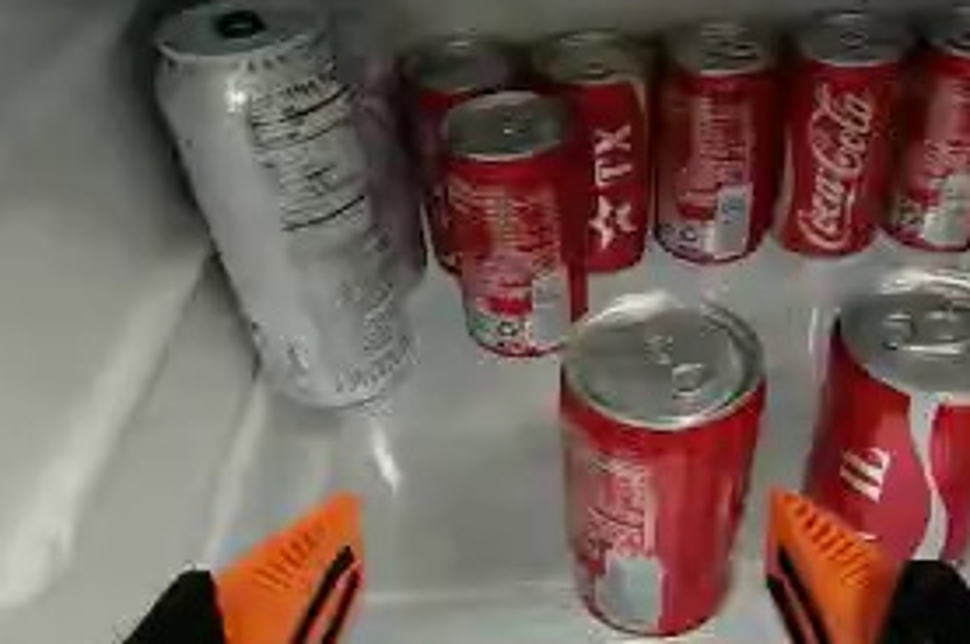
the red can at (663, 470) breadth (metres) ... 0.052
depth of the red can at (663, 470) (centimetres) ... 21.7
